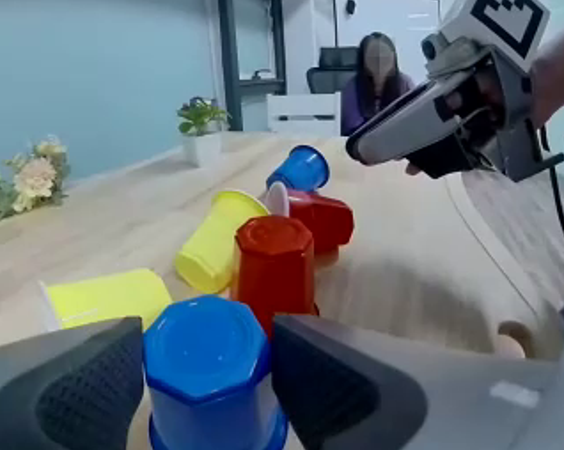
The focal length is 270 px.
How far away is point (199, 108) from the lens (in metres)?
0.485

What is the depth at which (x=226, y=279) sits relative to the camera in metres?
0.203

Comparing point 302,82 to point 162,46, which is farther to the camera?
point 302,82

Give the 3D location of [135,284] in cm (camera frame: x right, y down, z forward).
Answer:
(-9.3, 4.2, 15.7)

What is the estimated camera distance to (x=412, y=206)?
382mm

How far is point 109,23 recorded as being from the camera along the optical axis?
2.238ft

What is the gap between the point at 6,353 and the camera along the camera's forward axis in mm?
51

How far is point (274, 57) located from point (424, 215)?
2.228 meters

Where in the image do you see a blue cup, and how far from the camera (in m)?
[211, 392], 0.093 m

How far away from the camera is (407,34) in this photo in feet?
6.382

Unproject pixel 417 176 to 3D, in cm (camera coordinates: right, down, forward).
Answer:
(25.6, -8.4, 49.2)

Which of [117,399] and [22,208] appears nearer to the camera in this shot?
[117,399]

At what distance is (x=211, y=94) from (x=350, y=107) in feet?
2.620

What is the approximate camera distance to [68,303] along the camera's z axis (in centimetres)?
11.3

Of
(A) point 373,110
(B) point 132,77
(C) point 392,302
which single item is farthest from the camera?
(A) point 373,110

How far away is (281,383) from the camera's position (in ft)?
0.363

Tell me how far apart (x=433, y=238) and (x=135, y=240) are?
35.0cm

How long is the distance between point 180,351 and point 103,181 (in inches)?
19.90
